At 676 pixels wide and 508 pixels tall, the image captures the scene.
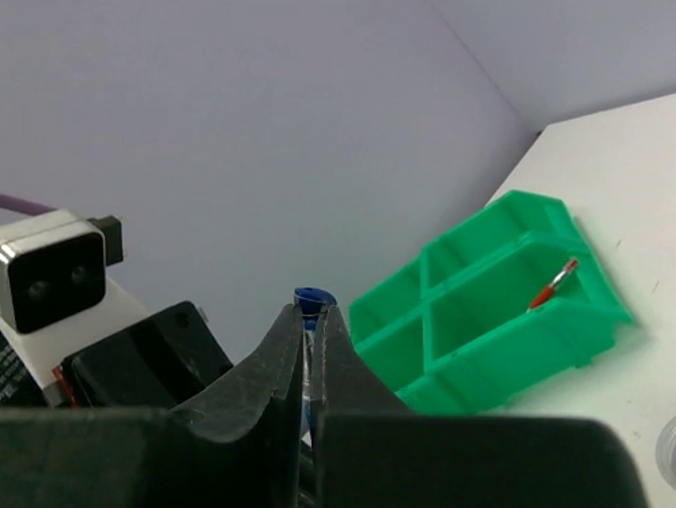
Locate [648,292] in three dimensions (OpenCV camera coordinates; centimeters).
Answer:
(28.7, 3.5, 49.4)

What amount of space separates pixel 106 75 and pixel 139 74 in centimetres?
4.1

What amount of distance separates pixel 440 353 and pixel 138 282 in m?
0.42

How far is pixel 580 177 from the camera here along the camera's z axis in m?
0.72

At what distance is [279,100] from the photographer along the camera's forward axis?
783 mm

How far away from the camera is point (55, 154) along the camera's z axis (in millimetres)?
669

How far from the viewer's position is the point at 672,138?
24.82 inches

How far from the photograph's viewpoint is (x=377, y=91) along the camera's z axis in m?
0.84

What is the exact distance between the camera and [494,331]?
480 mm

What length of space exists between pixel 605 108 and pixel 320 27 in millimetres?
451

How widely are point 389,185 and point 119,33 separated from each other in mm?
444

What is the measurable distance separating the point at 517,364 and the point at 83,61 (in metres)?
0.63

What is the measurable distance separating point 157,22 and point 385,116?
361 millimetres

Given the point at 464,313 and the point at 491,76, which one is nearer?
the point at 464,313

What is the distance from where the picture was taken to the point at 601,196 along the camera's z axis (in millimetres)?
651

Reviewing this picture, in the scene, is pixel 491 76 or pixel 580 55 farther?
pixel 491 76

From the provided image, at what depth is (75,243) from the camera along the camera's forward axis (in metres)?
0.22

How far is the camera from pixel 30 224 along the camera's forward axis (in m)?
0.22

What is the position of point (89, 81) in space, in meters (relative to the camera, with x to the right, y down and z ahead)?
(-0.322, -0.224, 0.681)

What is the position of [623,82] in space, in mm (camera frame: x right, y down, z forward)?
(402, -241, 746)

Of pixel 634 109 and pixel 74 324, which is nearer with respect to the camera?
pixel 74 324

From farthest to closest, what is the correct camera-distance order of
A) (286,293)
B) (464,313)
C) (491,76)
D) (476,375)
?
(491,76) → (286,293) → (464,313) → (476,375)

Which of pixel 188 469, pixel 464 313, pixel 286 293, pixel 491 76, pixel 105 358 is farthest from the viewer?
pixel 491 76
